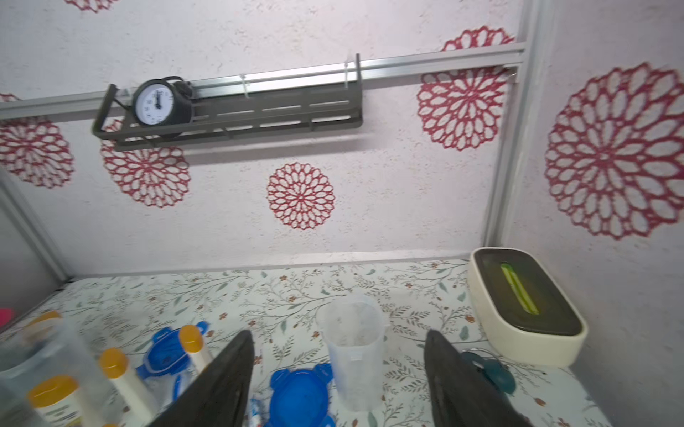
Query: Is it point [612, 27] or point [170, 263] that's farther from the camera?
Result: Point [170, 263].
Query: Between point [522, 323] and point [438, 380], what's closest to the camera?
Result: Point [438, 380].
Query: What is the depth value of point [606, 394]?
Result: 338 mm.
Query: What's the distance between point [170, 263] and point [606, 394]?
Result: 949 mm.
Query: Along the viewing direction, how far away is point [413, 321]?
Result: 444 mm.
Query: How far into the scene is point [279, 83], counting from the camera?
Result: 458 mm.
